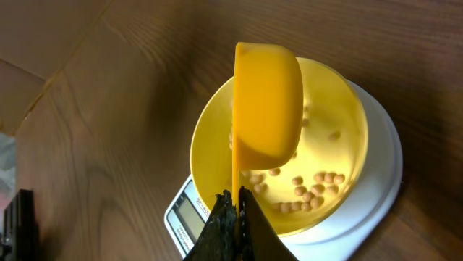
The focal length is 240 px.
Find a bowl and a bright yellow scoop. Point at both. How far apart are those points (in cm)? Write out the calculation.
Bowl: pixel (333, 141), depth ≈ 15.4 cm
Bright yellow scoop: pixel (268, 88), depth ≈ 9.8 cm
Offset across the image ≈ 5.8 cm
Depth offset = 15.4 - 9.8 = 5.6 cm
Total distance = sqrt(offset across the image^2 + depth offset^2) = sqrt(5.8^2 + 5.6^2) = 8.1 cm
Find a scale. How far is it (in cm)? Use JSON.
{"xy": [330, 241], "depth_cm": 15.9}
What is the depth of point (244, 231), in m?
0.07
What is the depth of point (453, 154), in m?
0.16
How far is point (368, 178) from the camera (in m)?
0.15
